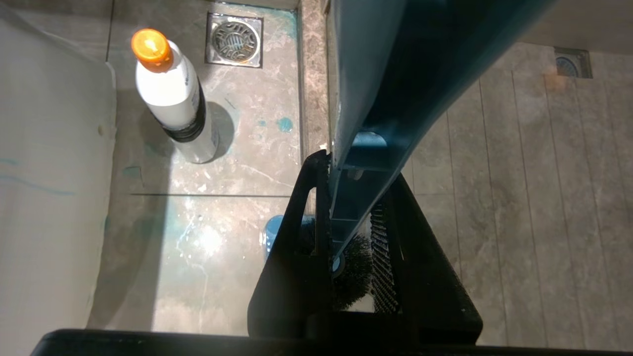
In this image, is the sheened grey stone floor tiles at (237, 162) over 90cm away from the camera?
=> nope
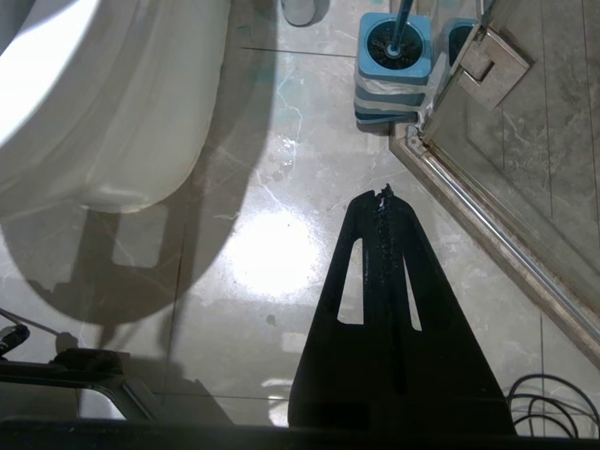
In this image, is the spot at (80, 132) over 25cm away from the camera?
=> yep
